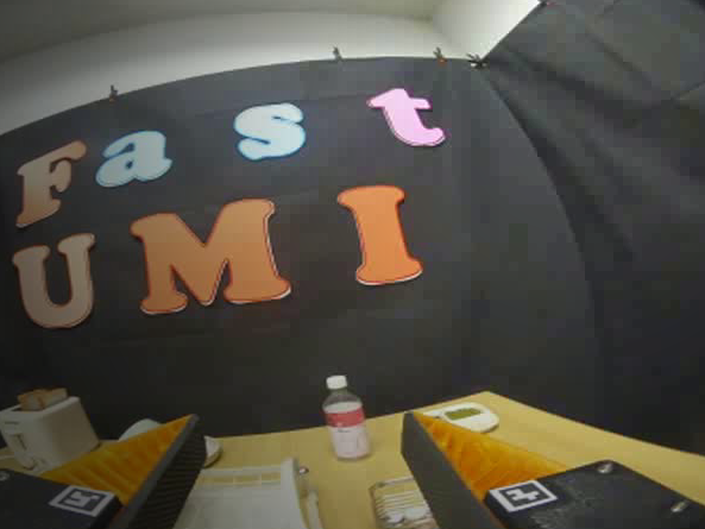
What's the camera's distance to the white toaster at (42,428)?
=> 17.6 in.
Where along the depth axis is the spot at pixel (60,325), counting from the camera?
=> 29.2 in.
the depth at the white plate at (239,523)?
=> 13.9 in.
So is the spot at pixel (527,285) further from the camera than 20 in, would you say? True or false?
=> True.
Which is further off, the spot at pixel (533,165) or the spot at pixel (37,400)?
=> The spot at pixel (533,165).
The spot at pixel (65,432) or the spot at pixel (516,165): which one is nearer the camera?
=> The spot at pixel (65,432).
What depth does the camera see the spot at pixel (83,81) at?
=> 38.9 in.
